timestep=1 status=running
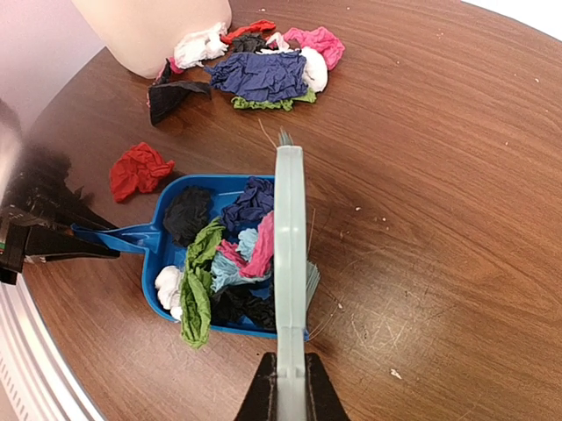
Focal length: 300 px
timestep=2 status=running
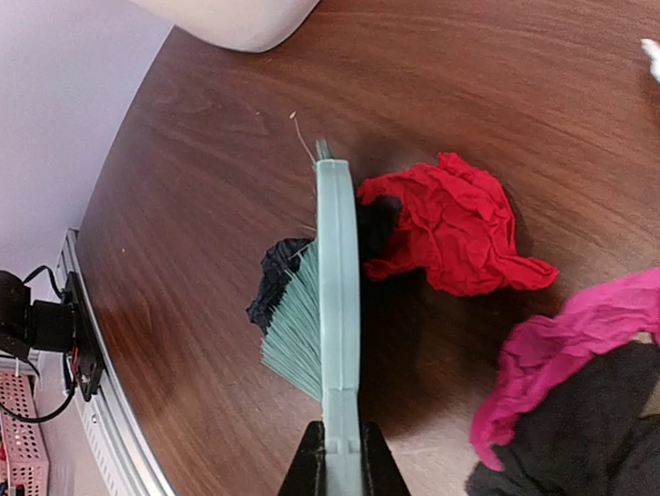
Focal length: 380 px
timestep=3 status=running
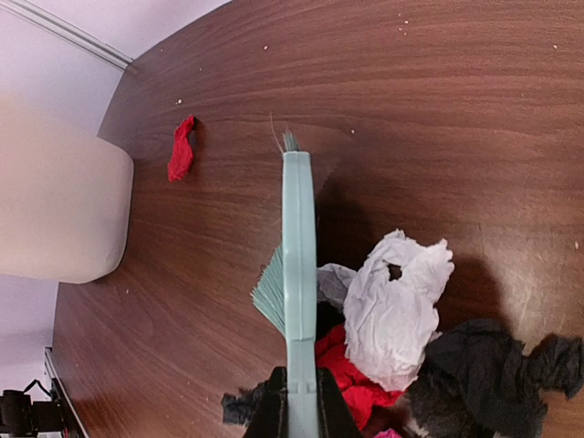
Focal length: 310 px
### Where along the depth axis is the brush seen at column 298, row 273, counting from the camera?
That's 8.7 centimetres.

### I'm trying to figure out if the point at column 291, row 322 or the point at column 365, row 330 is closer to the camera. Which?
Pretty sure it's the point at column 291, row 322.

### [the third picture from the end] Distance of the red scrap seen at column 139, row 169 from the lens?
I'd estimate 28.0 centimetres.

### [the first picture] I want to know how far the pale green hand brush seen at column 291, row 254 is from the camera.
I'd estimate 8.8 centimetres.

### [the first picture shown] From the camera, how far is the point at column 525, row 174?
Close to 20.4 centimetres.

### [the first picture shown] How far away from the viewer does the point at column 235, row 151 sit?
It's roughly 27.7 centimetres from the lens.

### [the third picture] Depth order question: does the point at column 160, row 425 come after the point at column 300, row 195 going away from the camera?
Yep.

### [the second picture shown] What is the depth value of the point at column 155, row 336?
Around 28.6 centimetres.

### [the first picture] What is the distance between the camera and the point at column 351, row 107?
The depth is 27.3 centimetres.

